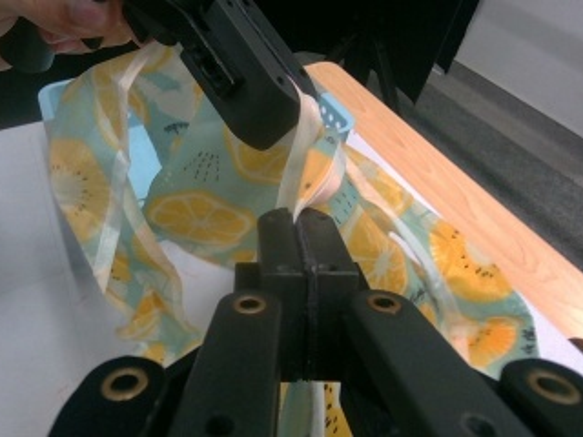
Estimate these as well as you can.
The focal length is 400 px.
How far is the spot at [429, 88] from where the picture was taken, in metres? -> 1.819 metres
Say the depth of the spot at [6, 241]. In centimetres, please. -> 38.7 centimetres
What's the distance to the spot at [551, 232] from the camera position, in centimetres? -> 134.8 centimetres
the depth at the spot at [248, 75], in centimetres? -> 11.2 centimetres
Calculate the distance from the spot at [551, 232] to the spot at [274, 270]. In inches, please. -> 59.8 inches
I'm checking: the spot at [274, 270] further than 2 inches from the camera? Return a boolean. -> true
